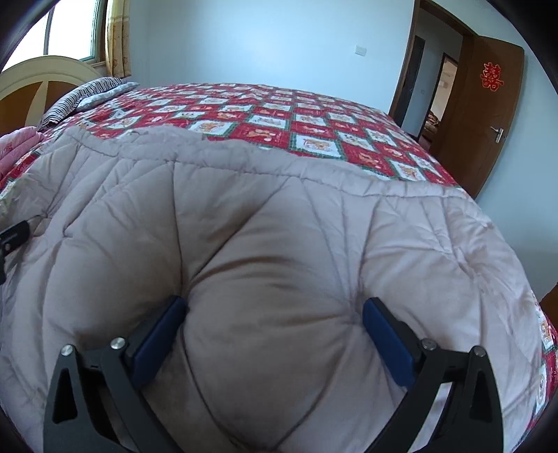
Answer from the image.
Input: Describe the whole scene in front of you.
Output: You're in a bedroom with pale blue walls, facing a bed with a red and white patterned cover. A large, puffy, shiny greyish fabric fills the foreground, with dark gripper parts reaching toward it from below. Pillows and a headboard are on the left, and a brown door stands open on the right.
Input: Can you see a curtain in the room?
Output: Yes, a curtain hangs by the window at the upper left.
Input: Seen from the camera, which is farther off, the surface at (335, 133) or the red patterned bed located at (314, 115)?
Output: the red patterned bed located at (314, 115)
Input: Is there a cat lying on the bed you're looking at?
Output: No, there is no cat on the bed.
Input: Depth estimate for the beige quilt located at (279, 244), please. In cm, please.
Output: 11.8 centimetres
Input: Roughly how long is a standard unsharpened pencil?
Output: About 19 centimetres.
